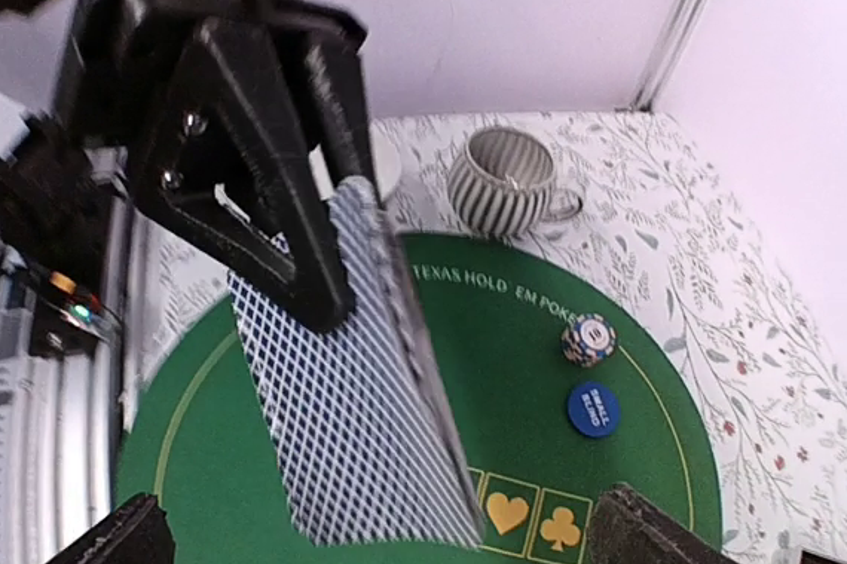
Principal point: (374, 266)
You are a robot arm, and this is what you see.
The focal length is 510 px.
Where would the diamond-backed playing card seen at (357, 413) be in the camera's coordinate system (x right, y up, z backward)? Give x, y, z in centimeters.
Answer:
(-0.4, -3.7, -12.3)
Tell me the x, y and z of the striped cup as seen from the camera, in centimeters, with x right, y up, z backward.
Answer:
(11.4, 6.3, -42.5)
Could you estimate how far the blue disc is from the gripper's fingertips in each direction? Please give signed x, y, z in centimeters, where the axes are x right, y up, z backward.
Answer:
(18.0, -6.6, -28.5)
